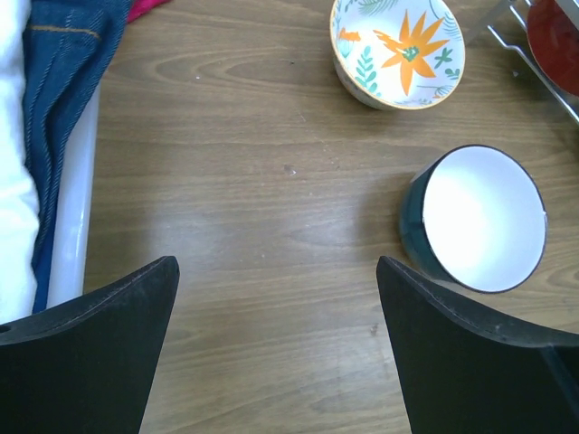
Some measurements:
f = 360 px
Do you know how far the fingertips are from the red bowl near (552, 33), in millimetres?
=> 333
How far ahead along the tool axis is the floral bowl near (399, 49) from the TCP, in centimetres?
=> 25.4
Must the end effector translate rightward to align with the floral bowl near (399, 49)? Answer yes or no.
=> yes
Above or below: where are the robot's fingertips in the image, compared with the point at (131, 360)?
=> above
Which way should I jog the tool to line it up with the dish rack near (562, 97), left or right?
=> right
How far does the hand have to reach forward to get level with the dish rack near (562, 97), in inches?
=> 9.0
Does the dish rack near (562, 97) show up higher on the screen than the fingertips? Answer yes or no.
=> yes
